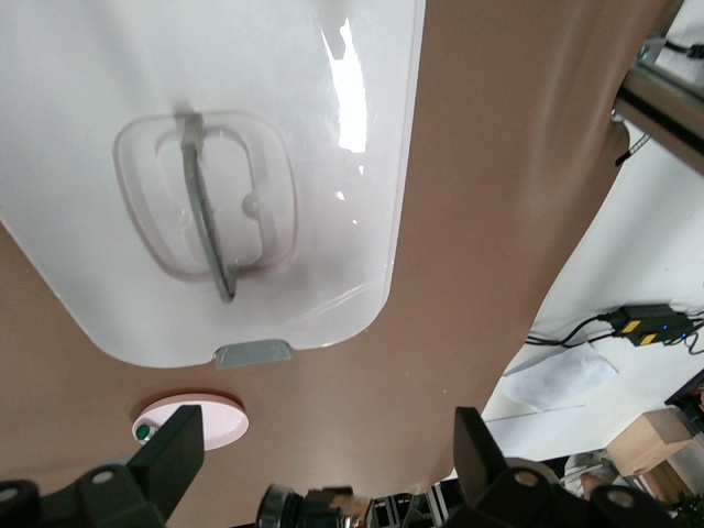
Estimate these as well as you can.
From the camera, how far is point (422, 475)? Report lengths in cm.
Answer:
about 120.5 cm
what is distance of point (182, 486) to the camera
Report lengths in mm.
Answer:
about 135 mm
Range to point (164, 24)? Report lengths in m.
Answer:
about 0.184 m
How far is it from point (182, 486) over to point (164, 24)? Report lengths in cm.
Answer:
about 18.5 cm
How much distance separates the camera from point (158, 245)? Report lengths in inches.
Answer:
about 10.7 in
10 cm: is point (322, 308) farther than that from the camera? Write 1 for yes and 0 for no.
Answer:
1
